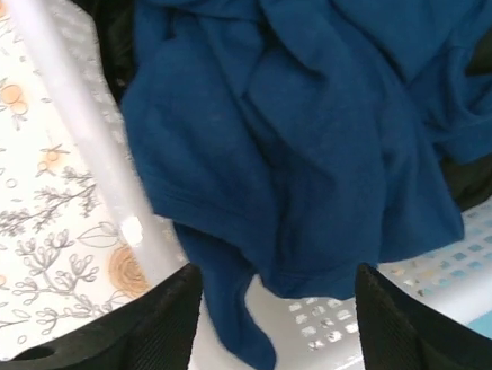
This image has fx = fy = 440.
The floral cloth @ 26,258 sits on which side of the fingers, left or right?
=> left
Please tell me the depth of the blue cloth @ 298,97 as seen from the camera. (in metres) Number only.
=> 0.204
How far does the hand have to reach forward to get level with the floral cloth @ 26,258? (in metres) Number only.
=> 0.081
